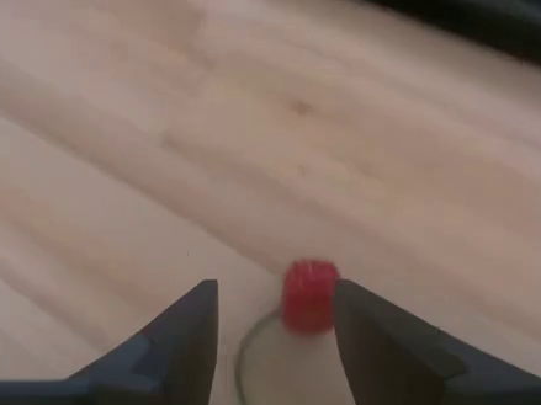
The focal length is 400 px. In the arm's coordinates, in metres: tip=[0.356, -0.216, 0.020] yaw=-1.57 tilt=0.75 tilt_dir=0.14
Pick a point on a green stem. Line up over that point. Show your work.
Green stem: at (240, 369)
Going straight down, the gripper lands at: (284, 307)
Offset right in the image ≈ -0.016 m
Offset up in the image ≈ -0.019 m
Image right, in the arm's axes = (cos(yaw), sin(yaw)) = (cos(-1.57), sin(-1.57)) = (0.001, -1.000)
Image up, in the arm's axes = (-sin(yaw), cos(yaw)) = (1.000, 0.001)
Move = offset right * image right + offset up * image up = -0.016 * (0.001, -1.000) + (-0.019) * (1.000, 0.001) = (-0.019, 0.016) m
New position = tip + move = (0.356, -0.216) + (-0.019, 0.016) = (0.337, -0.200) m
Length of the move = sqrt((-0.019)^2 + 0.016^2) = 0.025 m
Lined up to begin with (within 0.02 m)? 0.025 >= 0.02, so no
